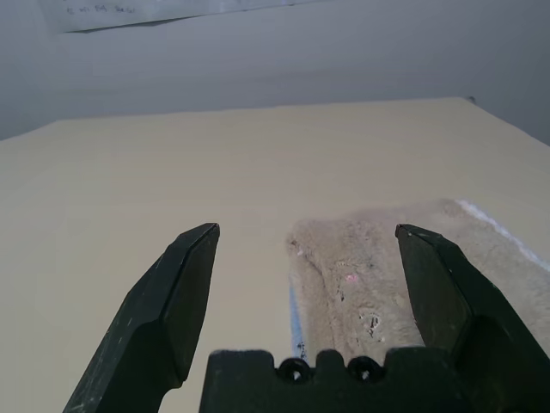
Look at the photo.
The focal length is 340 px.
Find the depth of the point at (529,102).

It's 986 millimetres away.

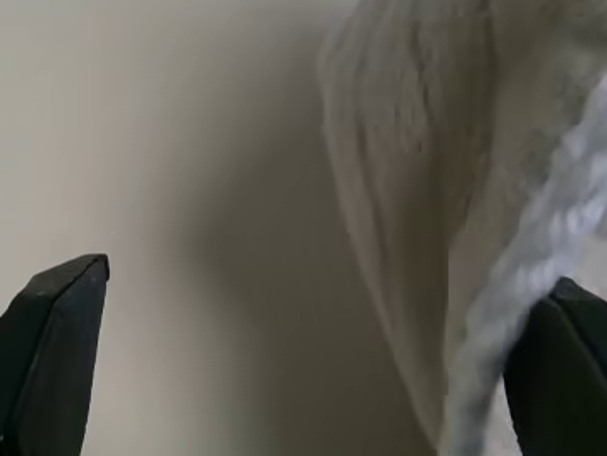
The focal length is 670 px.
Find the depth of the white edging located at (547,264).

It's 102 millimetres away.

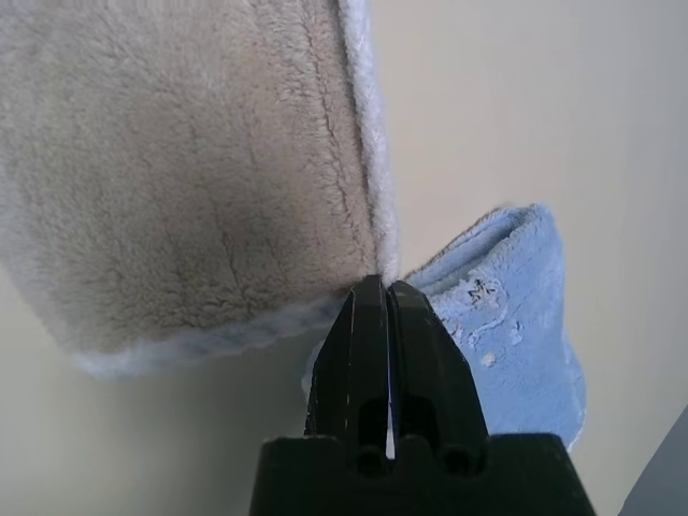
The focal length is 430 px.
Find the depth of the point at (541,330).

It's 182 millimetres away.

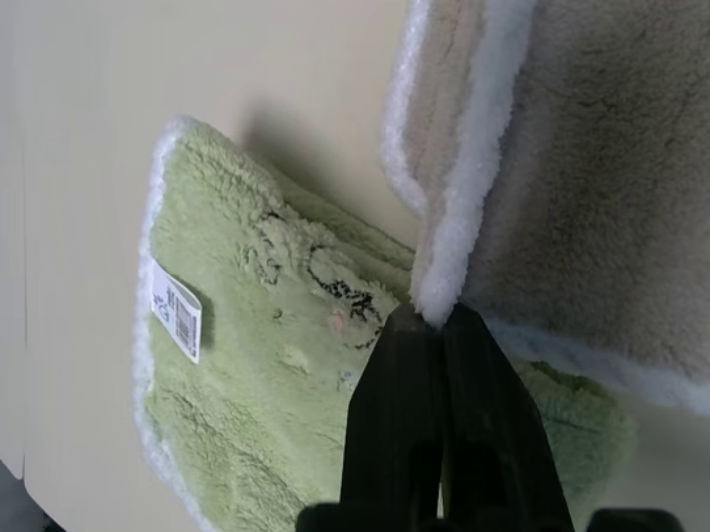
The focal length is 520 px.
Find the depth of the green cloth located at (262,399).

It's 173 millimetres away.

